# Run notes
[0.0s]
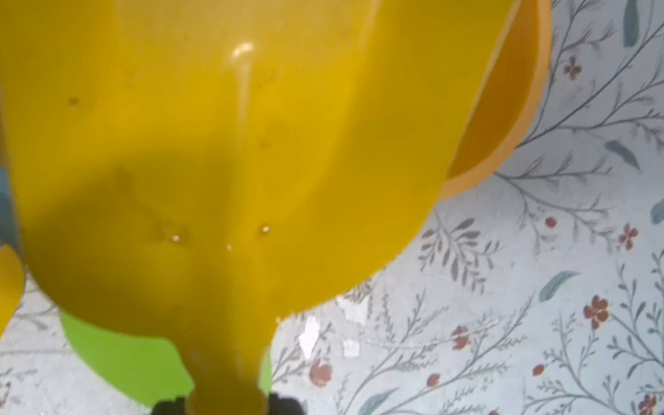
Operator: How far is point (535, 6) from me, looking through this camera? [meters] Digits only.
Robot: 0.162
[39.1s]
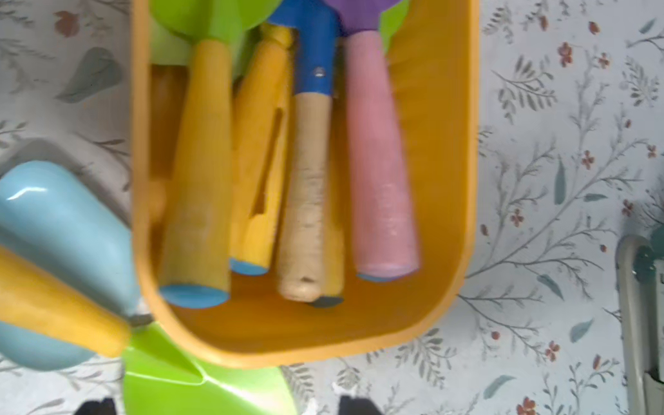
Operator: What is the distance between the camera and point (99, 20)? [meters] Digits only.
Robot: 0.182
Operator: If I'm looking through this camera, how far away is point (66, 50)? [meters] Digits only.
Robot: 0.175
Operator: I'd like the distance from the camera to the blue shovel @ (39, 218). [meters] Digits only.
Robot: 0.168
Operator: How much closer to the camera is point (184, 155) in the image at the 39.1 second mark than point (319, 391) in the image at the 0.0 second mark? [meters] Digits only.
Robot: 0.057
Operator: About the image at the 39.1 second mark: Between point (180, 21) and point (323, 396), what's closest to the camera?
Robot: point (180, 21)
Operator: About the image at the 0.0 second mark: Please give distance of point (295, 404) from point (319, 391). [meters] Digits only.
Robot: 0.125
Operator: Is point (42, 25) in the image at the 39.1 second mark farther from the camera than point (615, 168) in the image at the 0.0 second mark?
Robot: no
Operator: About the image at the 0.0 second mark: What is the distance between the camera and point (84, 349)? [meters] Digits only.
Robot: 0.146
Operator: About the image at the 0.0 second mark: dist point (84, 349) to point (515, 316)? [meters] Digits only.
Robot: 0.221
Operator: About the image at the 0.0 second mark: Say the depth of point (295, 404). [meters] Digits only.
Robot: 0.093
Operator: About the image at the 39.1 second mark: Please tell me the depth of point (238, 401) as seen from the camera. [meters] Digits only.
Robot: 0.230
